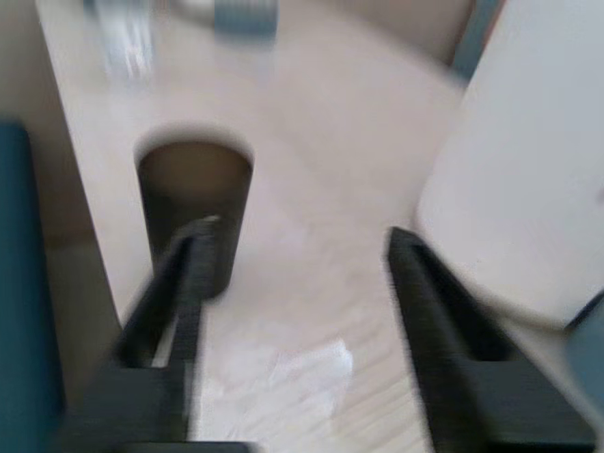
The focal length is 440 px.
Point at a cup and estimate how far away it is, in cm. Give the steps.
Position in the image: (193, 165)
Opposite edges: (142, 200), (242, 220)
Span in pixels = sqrt((242 - 142)^2 + (220 - 200)^2) = 102 px
Physical span ≈ 6.9 cm
Depth = focal length * physical span / span in pixels = 440 * 6.9 / 102 = 29.8 cm
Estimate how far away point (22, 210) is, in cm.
85.3
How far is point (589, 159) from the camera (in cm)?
28.1
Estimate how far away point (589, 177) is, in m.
0.285
